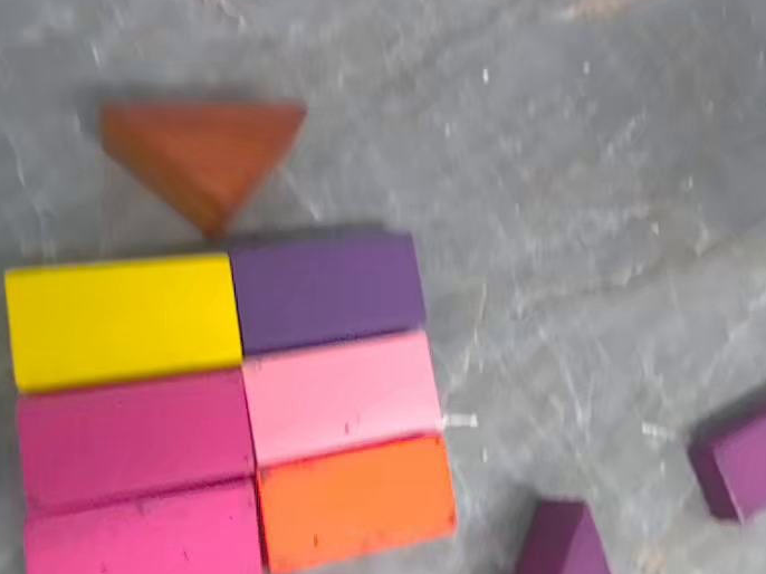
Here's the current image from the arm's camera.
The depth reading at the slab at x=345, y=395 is 23 centimeters.
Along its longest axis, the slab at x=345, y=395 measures 6 centimeters.
